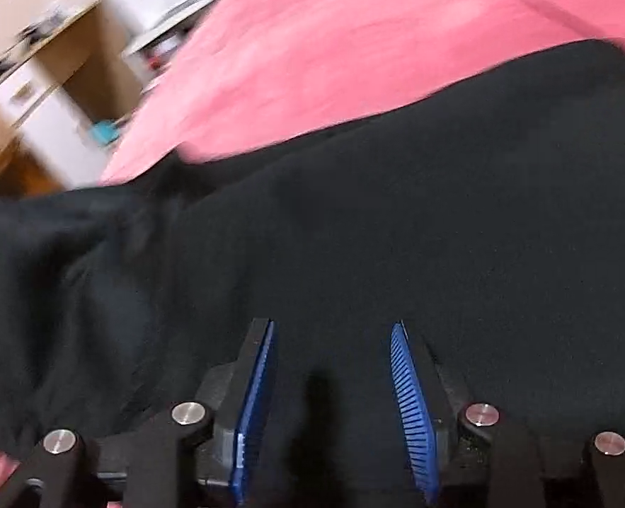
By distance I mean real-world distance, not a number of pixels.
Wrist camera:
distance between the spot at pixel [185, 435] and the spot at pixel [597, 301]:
12 centimetres
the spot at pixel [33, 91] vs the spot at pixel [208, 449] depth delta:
120 centimetres
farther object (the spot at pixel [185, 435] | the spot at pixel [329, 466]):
the spot at pixel [329, 466]
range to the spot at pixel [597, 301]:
11 centimetres
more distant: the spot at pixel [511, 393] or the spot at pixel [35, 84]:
the spot at pixel [35, 84]
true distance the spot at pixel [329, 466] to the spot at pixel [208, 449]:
7 centimetres
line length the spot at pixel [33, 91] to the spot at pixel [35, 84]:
4 centimetres
